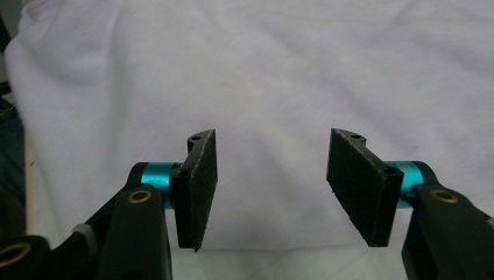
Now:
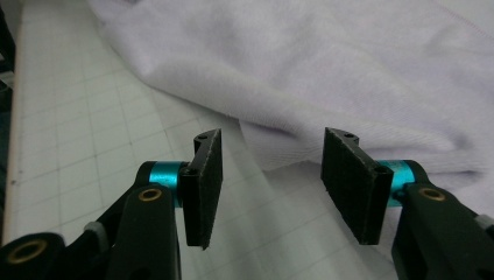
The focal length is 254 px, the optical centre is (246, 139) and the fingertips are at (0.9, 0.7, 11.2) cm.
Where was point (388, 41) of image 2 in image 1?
[358, 18]
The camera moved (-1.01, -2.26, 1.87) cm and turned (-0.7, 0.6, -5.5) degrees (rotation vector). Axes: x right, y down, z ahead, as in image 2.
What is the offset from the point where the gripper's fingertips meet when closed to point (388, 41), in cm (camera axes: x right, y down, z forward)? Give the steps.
In image 1: (358, 18)
Lens distortion: small
Without the rotation = (358, 18) rotated by (0.7, -0.6, 5.5) degrees = (367, 26)
Shift in x = 367 - 388 = -21 px
Pixels from centre = 367 - 246 = 121 px
Depth = (focal length · move right - pixels from centre · move ahead) / shift = (254 · (-1.01) - 121 · 1.87) / (-21) = (-256.54 - 226.27) / (-21) = -482.81 / (-21) = 23.0 cm
Right of the camera ≈ 13.0 cm
Down from the camera ≈ -9.0 cm
Offset = (right, down, depth) - fingertips = (13.0, -9.0, 23.0) - (0.9, 0.7, 11.2) = (12.1, -9.7, 11.8) cm
Between the fingers? no
